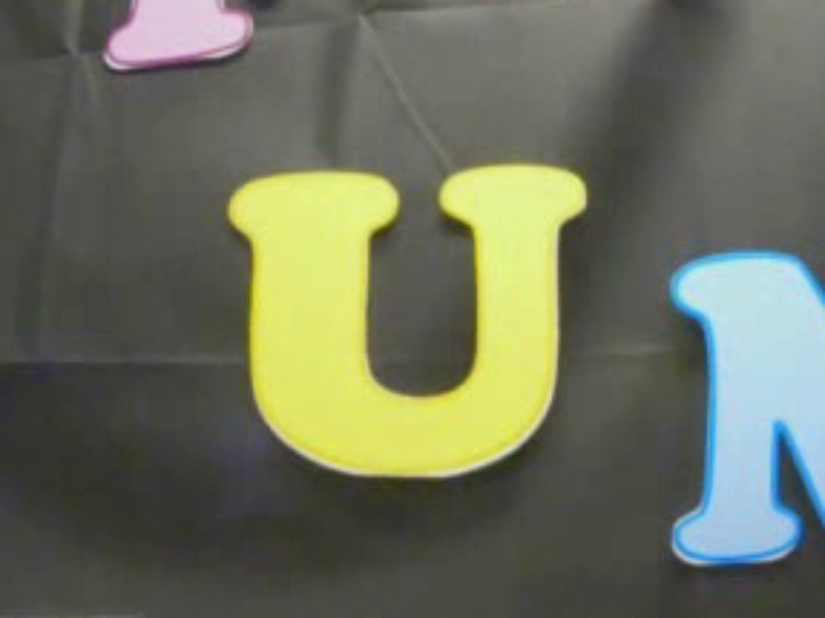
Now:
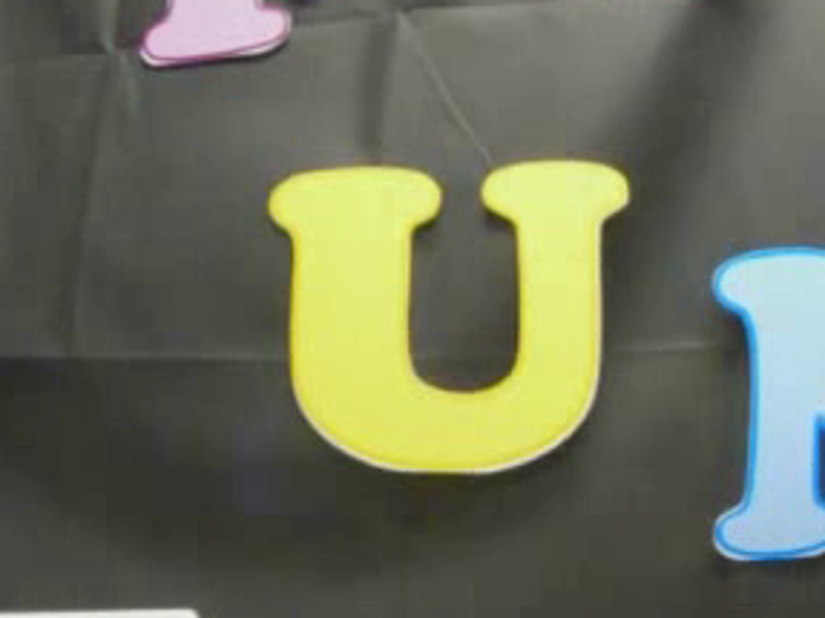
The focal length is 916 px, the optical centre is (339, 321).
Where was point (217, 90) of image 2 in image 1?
[180, 93]
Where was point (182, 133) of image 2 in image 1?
[146, 137]
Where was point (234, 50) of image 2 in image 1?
[196, 53]
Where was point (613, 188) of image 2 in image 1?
[571, 192]
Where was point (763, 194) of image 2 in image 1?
[723, 197]
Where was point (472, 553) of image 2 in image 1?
[429, 557]
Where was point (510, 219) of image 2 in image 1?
[467, 224]
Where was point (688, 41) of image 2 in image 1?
[649, 44]
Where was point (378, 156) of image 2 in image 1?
[337, 160]
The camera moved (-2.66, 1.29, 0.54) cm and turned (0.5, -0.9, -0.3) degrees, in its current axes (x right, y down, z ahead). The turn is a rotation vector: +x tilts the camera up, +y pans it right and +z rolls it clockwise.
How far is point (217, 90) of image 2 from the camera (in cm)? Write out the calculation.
In image 1: (180, 93)
Lens distortion: too large to triangulate
Depth ≈ 100.8 cm
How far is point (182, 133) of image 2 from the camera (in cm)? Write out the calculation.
In image 1: (146, 137)
Lens distortion: too large to triangulate
Depth ≈ 100.8 cm
